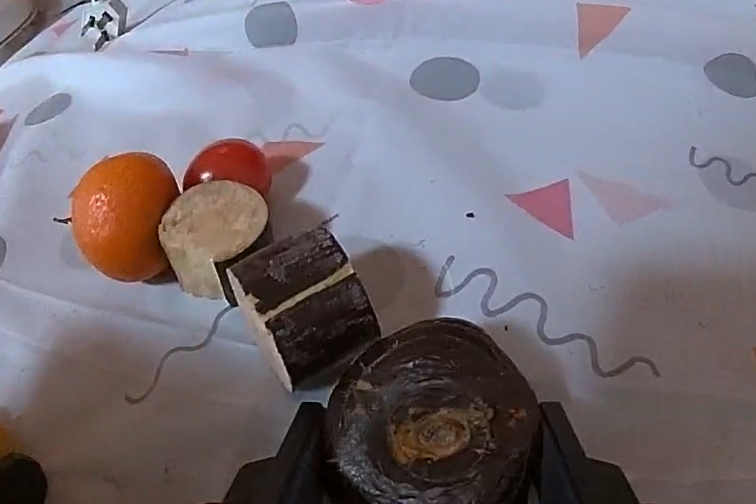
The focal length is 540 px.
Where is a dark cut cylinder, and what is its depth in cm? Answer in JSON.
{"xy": [305, 304], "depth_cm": 11.5}
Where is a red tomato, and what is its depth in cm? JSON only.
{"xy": [228, 165], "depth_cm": 16.4}
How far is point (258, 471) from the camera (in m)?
0.092
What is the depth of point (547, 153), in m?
0.193
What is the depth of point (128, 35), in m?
0.278
